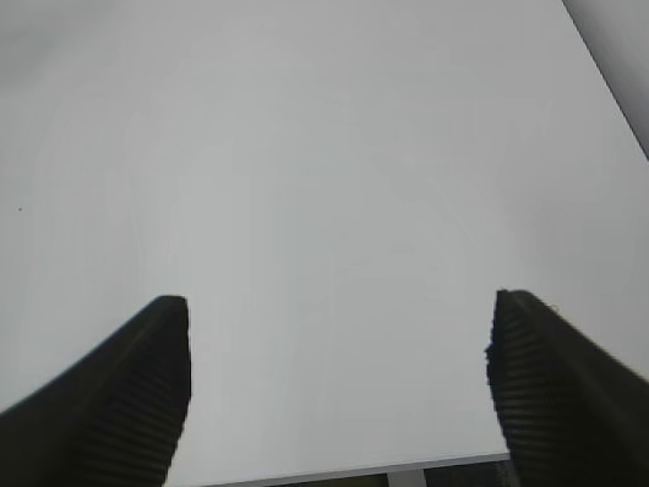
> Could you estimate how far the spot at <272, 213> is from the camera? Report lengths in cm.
I'd say 41.7 centimetres.
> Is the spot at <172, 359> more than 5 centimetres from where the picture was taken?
yes
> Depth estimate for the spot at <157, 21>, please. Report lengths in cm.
About 52.7 centimetres from the camera.
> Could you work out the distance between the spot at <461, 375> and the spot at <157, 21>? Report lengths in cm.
Somewhere around 39.4 centimetres.
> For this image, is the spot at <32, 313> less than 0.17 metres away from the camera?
no
